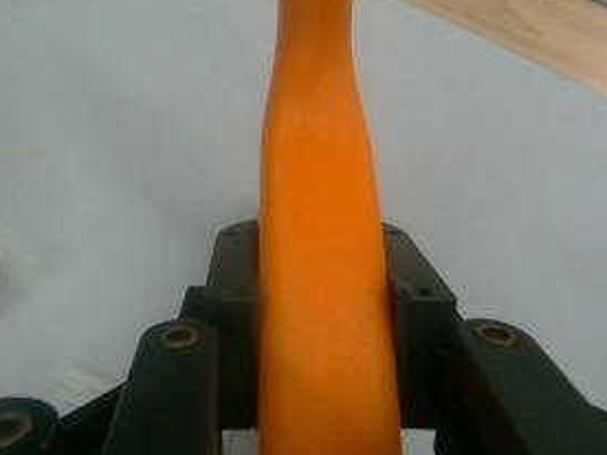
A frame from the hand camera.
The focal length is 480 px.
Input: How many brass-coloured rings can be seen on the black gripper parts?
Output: Three rings
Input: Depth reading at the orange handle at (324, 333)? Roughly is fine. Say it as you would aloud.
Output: eight centimetres
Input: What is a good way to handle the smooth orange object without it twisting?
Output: Grip its wide part evenly from both sides, firmly but without squeezing too hard.
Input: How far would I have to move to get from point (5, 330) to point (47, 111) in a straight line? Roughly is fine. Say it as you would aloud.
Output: ten centimetres
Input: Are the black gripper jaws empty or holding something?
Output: The jaws are holding something between them.
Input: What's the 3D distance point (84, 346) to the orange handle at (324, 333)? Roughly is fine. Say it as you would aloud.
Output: ten centimetres
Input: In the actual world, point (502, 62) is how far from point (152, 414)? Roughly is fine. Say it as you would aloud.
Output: twenty-three centimetres
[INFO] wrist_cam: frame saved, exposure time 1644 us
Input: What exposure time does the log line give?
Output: The log line gives an exposure time of 1644 us.
